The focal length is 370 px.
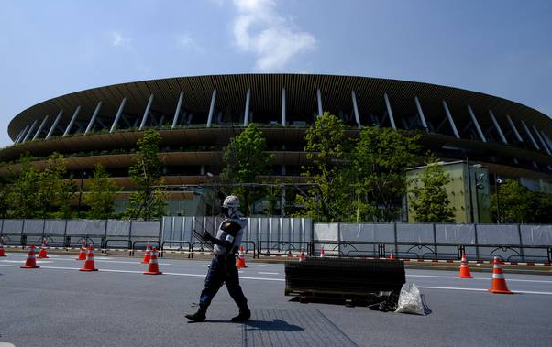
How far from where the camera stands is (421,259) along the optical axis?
66.0 ft

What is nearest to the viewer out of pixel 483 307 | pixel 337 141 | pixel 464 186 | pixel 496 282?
pixel 483 307

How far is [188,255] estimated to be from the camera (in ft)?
70.2

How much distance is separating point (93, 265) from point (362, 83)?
45782 mm

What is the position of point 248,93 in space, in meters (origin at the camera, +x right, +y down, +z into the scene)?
(-3.76, -11.06, 51.53)

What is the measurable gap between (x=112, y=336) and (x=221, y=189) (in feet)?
83.7

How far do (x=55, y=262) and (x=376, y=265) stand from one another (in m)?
14.5

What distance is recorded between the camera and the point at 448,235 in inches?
846

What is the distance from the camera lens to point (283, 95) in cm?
5137

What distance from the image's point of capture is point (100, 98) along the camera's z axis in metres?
57.2

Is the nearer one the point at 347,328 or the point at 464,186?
the point at 347,328

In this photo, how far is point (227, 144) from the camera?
44.8 meters

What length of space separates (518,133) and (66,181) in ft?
231

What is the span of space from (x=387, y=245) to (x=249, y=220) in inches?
365

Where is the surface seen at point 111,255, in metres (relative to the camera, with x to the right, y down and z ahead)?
(-9.44, 4.73, 21.28)

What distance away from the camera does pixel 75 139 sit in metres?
53.5

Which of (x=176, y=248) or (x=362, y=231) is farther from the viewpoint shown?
(x=176, y=248)

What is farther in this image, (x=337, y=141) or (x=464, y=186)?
(x=337, y=141)

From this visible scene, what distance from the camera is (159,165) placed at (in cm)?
3866

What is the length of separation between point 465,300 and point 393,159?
23721 millimetres

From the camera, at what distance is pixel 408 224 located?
2220 cm

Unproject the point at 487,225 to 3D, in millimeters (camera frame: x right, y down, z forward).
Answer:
(11858, 2931, 20838)

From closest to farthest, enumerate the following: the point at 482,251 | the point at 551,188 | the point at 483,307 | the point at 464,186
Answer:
the point at 483,307, the point at 482,251, the point at 464,186, the point at 551,188
